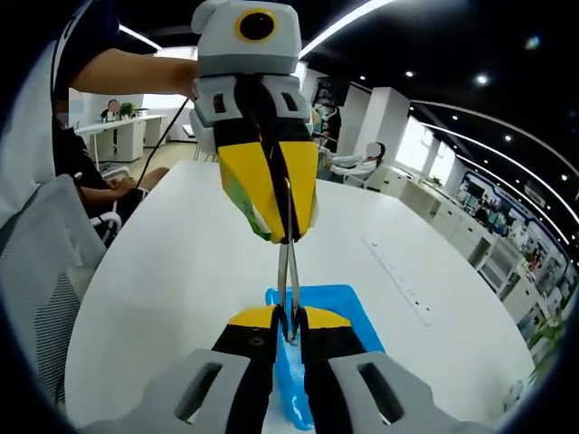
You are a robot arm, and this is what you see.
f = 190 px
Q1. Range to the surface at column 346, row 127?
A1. 416.9 cm.

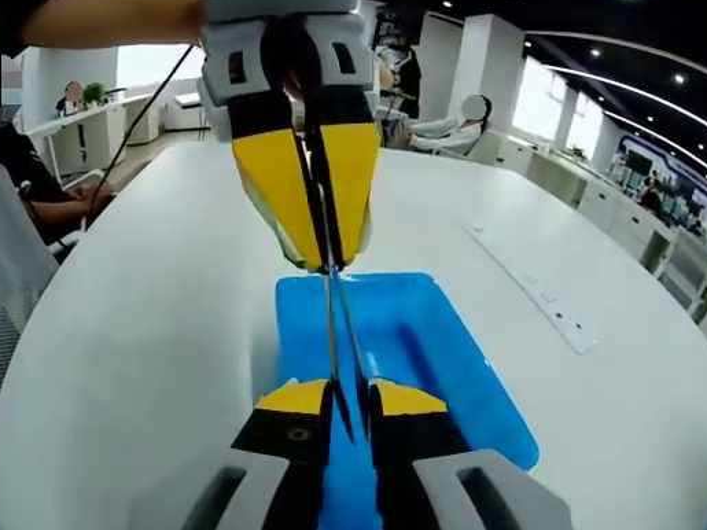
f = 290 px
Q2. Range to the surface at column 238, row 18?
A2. 9.4 cm.

